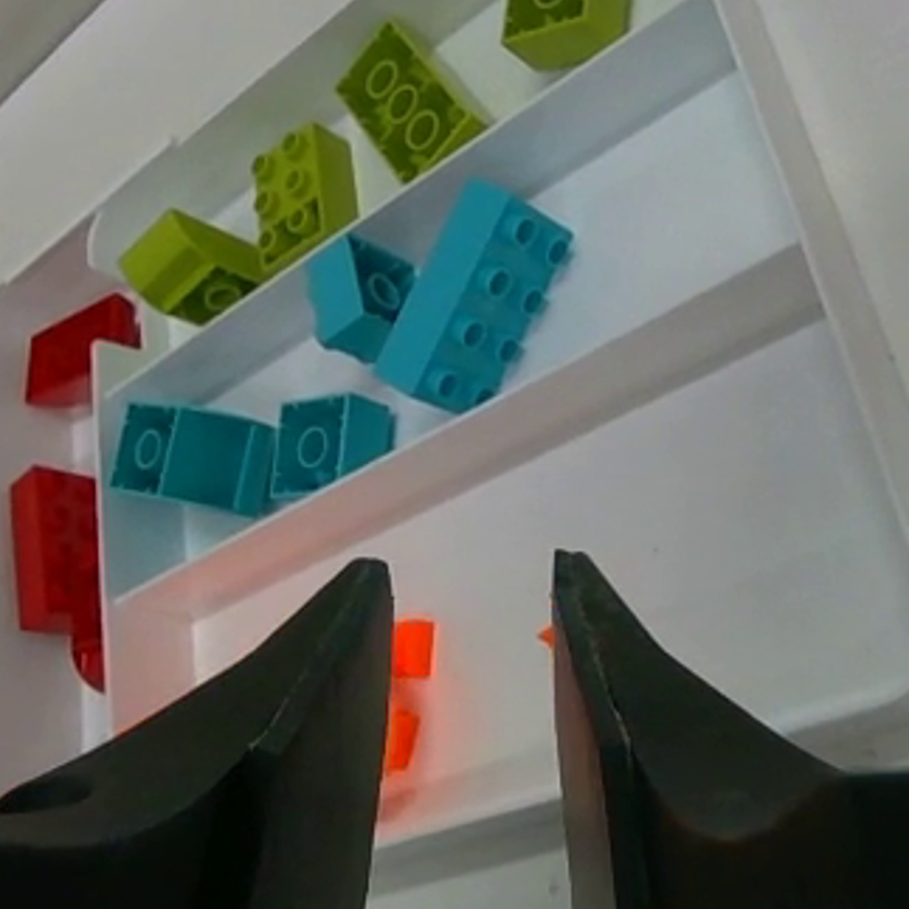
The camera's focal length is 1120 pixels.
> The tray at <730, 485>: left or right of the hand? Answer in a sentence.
Relative to the gripper, the tray at <730, 485> is on the right.
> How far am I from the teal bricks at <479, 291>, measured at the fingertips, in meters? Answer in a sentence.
The distance from the fingertips to the teal bricks at <479, 291> is 0.173 m.
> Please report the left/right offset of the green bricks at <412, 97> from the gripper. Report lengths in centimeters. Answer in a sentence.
The left/right displacement of the green bricks at <412, 97> relative to the tool tip is 2.5 cm left.
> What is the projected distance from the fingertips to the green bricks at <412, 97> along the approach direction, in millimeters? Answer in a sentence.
The green bricks at <412, 97> lies ahead of the gripper tips, along the gripper axis, by 237 mm.
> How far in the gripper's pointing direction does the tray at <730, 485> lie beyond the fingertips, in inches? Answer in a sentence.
The gripper's remaining advance to be level with the tray at <730, 485> is 3.5 in.
